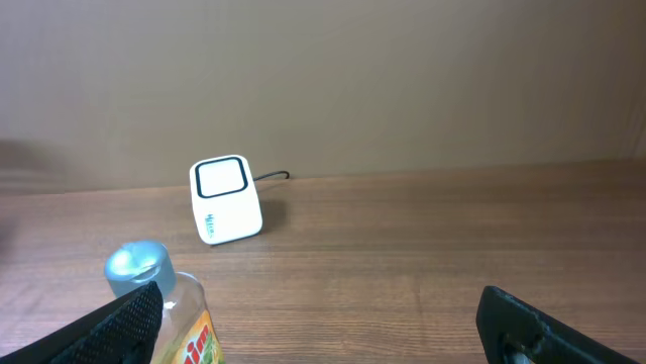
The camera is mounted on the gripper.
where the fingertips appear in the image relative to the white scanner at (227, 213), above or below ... Below.
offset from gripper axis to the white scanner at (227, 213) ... 12.9 centimeters to the left, 15.6 centimeters down.
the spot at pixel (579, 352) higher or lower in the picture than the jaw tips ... Lower.
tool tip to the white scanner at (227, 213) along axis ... 31.8 centimeters.
